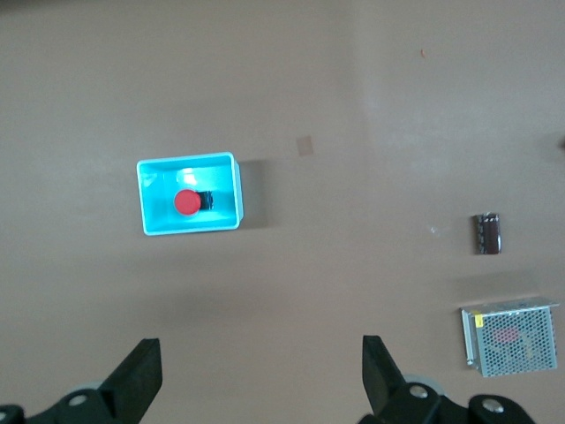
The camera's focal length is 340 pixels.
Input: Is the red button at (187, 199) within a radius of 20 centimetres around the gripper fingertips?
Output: no
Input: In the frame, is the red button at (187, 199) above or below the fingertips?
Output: above
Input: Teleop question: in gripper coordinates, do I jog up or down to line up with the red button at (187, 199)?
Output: up
